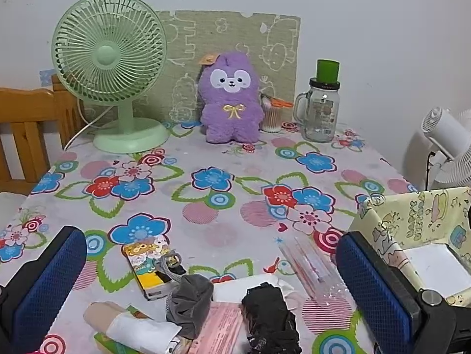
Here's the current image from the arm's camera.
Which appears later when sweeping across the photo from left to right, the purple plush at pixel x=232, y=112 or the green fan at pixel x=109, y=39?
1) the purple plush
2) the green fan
1
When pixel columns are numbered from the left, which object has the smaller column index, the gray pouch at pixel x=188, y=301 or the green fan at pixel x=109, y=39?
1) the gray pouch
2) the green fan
2
